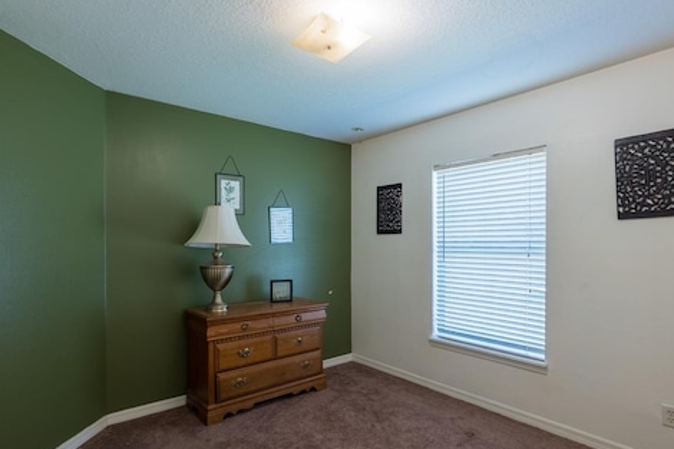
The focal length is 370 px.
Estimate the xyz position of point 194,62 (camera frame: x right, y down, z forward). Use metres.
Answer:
(-0.85, -0.95, 2.18)

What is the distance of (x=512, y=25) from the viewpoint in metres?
1.94

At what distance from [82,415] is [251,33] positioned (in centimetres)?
250

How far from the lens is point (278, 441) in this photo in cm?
227

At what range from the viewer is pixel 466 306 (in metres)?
3.08

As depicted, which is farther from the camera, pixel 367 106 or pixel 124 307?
pixel 367 106

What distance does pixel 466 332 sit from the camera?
10.1 ft

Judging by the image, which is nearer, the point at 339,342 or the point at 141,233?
the point at 141,233

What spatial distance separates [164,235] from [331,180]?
1.81 m

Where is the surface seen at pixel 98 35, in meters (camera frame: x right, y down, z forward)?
(-1.23, -0.96, 1.87)

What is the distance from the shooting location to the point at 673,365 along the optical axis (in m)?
2.13

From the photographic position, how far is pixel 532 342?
8.81ft

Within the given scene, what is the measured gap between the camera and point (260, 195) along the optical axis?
3.34 m

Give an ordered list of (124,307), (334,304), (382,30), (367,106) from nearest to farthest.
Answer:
1. (382,30)
2. (124,307)
3. (367,106)
4. (334,304)

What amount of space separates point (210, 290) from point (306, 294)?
101 cm

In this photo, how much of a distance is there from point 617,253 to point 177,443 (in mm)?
2940

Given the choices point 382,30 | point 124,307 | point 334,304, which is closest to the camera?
point 382,30

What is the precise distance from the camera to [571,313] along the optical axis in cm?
252

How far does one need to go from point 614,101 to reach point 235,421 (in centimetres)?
316

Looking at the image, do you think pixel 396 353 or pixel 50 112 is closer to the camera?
pixel 50 112

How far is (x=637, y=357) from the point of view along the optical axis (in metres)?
2.25

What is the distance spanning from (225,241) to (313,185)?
53.4 inches

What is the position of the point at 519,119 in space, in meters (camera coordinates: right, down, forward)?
(1.28, -0.73, 2.81)
